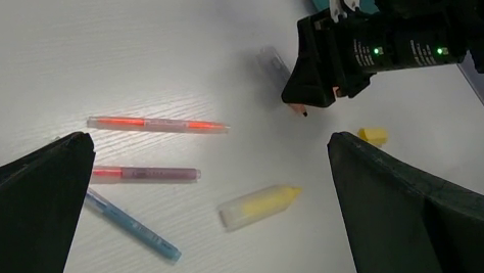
Query: How far are the gripper fingertips from the orange highlighter at <105, 123>?
[A] 10.5 inches
[B] 16.2 inches
[C] 6.7 inches
[D] 25.2 inches
Result: [A]
